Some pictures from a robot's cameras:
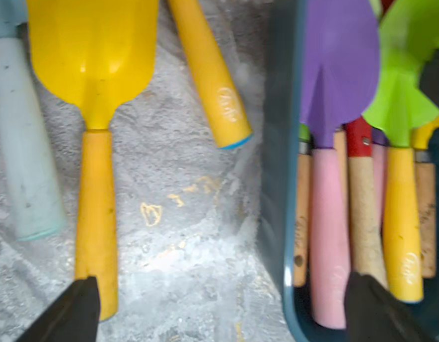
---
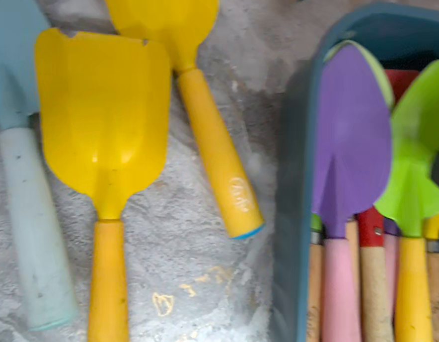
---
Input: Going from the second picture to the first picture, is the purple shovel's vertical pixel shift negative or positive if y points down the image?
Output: negative
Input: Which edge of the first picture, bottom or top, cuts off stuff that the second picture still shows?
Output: top
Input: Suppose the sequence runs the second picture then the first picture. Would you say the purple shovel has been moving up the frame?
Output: yes
